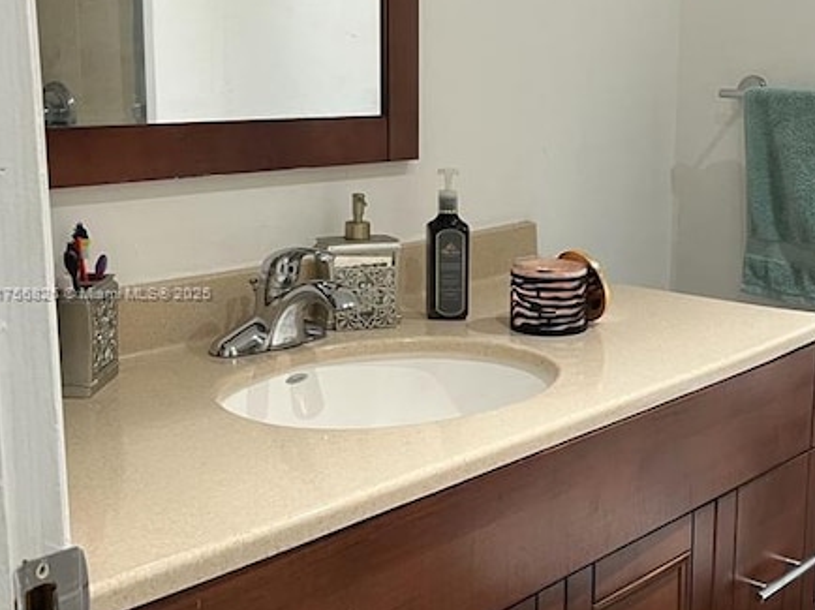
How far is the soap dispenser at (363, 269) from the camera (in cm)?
170.6
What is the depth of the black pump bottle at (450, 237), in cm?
177.7
